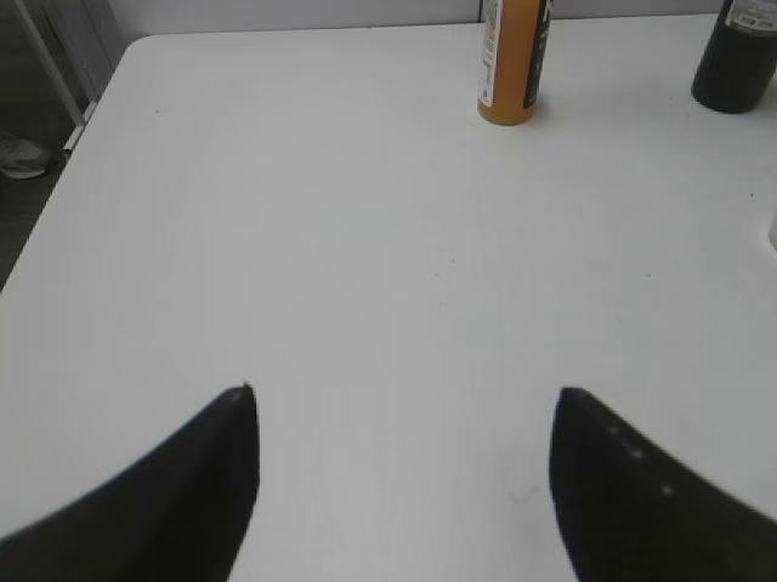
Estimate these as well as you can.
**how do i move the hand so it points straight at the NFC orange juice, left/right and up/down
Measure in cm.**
Right 9.8 centimeters / up 5.8 centimeters

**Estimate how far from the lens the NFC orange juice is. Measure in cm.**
48.7 centimeters

